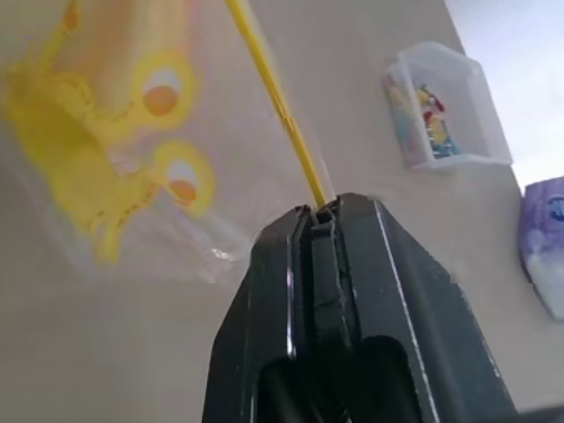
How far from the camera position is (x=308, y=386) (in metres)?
0.07

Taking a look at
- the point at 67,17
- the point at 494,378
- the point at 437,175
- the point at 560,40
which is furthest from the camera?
the point at 560,40

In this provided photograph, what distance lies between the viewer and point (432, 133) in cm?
44.9

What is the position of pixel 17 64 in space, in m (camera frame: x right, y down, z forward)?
(-0.083, -0.046, 0.155)

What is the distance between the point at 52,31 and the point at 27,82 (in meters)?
0.02

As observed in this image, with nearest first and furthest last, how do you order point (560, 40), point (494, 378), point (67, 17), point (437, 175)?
1. point (494, 378)
2. point (67, 17)
3. point (437, 175)
4. point (560, 40)

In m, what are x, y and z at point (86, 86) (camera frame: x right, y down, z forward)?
(-0.056, -0.036, 0.143)

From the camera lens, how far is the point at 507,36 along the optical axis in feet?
2.50

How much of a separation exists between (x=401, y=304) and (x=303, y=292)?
0.01m

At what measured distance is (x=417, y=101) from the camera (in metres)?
0.41

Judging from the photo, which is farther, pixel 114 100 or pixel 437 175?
pixel 437 175

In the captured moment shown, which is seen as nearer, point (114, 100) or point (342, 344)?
point (342, 344)

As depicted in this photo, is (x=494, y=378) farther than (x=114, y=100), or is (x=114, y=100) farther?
(x=114, y=100)

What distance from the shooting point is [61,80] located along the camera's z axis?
146 millimetres

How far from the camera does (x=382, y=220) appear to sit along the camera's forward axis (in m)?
0.08

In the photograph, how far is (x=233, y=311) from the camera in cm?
7.4

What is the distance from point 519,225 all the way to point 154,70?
1.596 ft

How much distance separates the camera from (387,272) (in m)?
0.07

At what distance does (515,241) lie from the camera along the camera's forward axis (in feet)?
1.70

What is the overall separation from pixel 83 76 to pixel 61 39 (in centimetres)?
1.3

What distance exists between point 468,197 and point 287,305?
43.8 cm

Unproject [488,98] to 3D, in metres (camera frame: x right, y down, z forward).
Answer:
(0.195, -0.106, 0.472)

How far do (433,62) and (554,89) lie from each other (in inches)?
15.21
